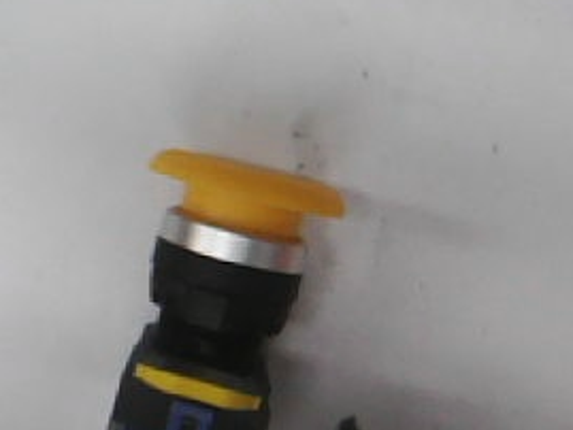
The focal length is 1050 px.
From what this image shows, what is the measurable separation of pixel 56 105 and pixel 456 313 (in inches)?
3.76

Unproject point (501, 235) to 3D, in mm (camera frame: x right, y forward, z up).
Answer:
(44, 229, -4)

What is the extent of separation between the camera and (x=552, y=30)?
226mm

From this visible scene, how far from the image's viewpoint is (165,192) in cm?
22.3

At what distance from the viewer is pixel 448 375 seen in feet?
0.755

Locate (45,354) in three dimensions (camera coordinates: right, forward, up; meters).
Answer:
(-0.052, 0.223, -0.030)

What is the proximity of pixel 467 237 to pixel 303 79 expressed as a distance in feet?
0.156

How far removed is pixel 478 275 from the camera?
0.229 meters

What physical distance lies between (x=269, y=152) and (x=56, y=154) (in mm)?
45

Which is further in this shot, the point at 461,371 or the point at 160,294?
the point at 461,371

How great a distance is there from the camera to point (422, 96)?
225 mm

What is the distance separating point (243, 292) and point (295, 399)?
1.74 inches

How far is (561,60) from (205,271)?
87mm

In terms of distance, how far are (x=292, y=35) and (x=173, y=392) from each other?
0.080 metres

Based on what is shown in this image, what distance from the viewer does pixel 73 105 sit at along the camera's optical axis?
219 millimetres

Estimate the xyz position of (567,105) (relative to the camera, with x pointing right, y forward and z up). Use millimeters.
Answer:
(56, 227, 22)

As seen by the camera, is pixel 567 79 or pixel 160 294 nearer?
pixel 160 294

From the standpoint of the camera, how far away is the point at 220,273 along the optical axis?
193 mm

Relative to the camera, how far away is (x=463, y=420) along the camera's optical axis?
231 millimetres

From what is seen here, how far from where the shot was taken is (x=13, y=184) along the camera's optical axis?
0.720 ft

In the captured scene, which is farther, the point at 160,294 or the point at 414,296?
the point at 414,296
